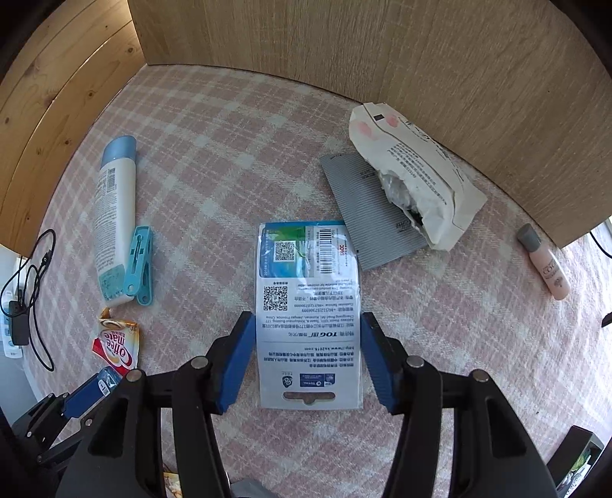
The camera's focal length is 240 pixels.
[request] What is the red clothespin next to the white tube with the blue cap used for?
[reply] The clip beside that tube is actually teal, not red, and clips like it are typically used to hold things such as laundry.
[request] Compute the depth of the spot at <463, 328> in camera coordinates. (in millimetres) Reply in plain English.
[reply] About 122 millimetres from the camera.
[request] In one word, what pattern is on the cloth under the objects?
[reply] Plaid
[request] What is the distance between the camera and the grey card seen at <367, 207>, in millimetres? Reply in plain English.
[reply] 130 millimetres, roughly.
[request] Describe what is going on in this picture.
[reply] A gripper with blue pads on its fingers is positioned around a flat package printed with text and codes. Around it are a white tube with a blue cap, a teal clip, a small snack-like wrapper, a crumpled white packet, a grey flat piece and a small pinkish bottle. Wooden panels stand at the back, and a black cable lies on the left.
